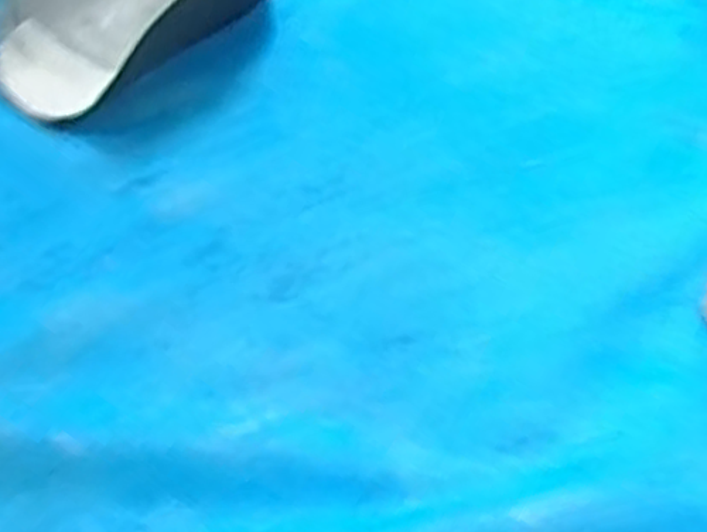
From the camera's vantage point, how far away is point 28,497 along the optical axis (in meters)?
0.311

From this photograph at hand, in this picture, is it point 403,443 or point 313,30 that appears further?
point 313,30

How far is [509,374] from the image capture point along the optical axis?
348mm

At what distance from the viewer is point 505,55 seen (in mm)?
454

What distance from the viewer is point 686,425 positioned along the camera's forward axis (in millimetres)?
334

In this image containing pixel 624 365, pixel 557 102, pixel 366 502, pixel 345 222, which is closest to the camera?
pixel 366 502

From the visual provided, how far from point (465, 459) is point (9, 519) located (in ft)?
0.491

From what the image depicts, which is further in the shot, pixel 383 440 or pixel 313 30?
pixel 313 30

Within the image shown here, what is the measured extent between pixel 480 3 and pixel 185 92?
0.505 feet

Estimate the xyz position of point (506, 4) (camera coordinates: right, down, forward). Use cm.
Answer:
(7.5, -12.8, 47.9)

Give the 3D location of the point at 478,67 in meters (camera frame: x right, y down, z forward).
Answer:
(0.057, -0.091, 0.447)

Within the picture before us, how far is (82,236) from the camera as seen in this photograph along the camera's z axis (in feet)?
1.267

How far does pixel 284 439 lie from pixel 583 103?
8.22 inches

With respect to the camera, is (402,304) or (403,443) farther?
(402,304)

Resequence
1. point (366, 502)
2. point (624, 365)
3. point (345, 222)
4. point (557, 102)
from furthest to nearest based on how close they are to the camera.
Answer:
point (557, 102)
point (345, 222)
point (624, 365)
point (366, 502)

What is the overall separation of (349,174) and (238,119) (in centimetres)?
6.0

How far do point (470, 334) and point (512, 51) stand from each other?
162 millimetres

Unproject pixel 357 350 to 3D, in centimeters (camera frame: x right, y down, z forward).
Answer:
(0.1, 3.1, 35.6)

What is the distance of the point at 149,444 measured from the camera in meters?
0.323

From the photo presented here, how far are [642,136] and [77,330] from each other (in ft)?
0.813

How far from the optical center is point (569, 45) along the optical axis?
45.9 cm

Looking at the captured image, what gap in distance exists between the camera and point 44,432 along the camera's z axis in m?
0.323

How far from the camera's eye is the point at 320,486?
12.49 inches
